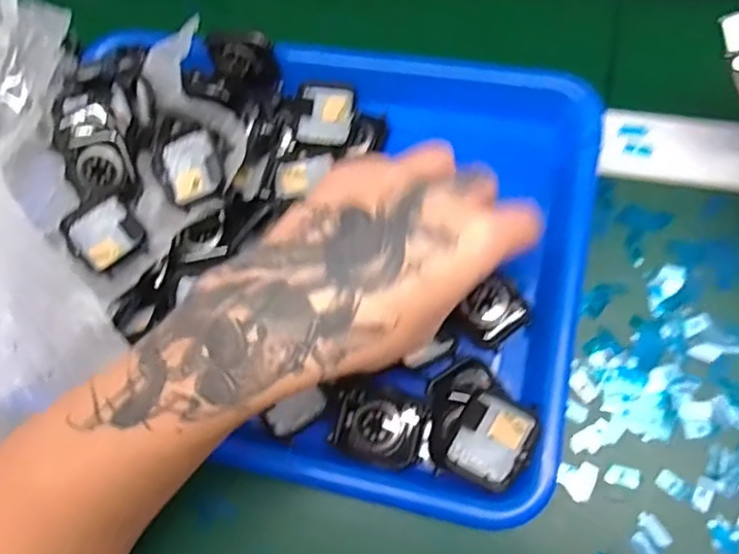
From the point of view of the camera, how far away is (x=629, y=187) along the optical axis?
1.181 ft

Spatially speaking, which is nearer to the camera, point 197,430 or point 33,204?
point 197,430

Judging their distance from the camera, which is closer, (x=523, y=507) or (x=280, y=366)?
(x=280, y=366)

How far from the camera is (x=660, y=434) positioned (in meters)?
0.32

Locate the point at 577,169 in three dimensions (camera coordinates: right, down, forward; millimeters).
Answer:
(115, -59, 344)

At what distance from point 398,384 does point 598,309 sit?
0.12m

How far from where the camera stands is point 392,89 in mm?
380

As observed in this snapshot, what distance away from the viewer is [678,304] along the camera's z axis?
338 mm

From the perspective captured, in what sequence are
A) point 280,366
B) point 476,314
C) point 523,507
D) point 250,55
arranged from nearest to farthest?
point 280,366 < point 523,507 < point 476,314 < point 250,55

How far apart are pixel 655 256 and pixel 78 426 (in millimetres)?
299

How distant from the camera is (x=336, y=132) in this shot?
1.275 feet

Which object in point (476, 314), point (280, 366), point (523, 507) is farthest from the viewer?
point (476, 314)

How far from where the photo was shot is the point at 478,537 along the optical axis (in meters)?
0.31

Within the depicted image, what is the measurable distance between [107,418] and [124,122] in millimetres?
206

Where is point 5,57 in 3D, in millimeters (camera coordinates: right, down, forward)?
(-212, -128, 365)

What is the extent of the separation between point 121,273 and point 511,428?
0.22 metres

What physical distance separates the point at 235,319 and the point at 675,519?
0.778 ft

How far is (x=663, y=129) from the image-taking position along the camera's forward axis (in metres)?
0.38

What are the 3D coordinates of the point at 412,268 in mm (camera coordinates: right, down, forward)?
(16, -3, 233)

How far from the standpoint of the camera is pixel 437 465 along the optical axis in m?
0.31

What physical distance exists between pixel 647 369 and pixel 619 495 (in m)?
0.07

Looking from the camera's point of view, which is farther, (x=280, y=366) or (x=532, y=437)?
(x=532, y=437)

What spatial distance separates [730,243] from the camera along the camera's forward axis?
342mm
